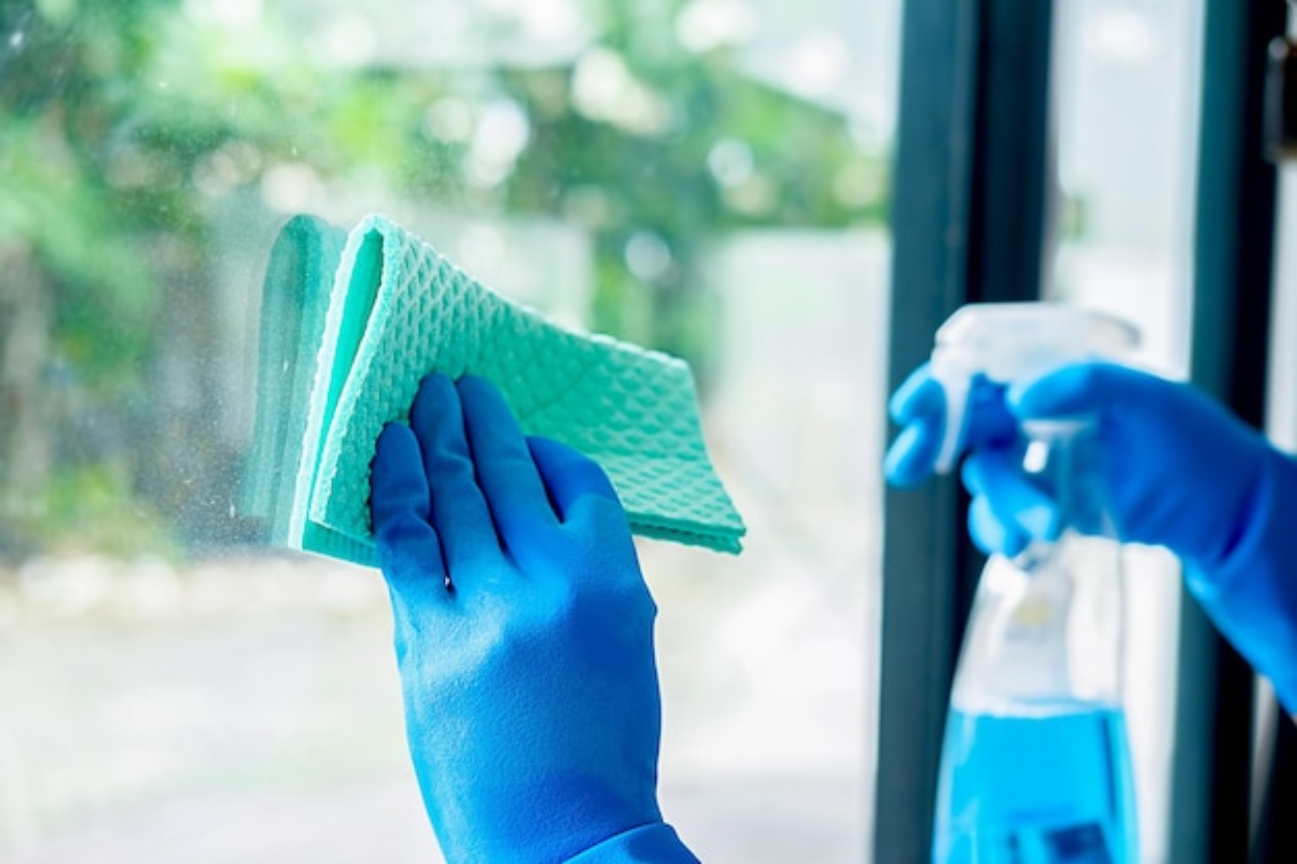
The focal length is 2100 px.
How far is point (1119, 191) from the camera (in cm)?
130.1
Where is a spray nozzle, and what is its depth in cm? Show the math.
Pixel: (1016, 351)
Opposite edges: (939, 382), (1117, 318)
Apparent size = √((1117 - 939)² + (382 - 318)²) = 189 px
True size ≈ 8.5 cm
Distance = focal length × true size / apparent size = 2100 × 8.5 / 189 = 94.4 cm
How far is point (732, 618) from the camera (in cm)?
127.0
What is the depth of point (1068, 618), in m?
0.960
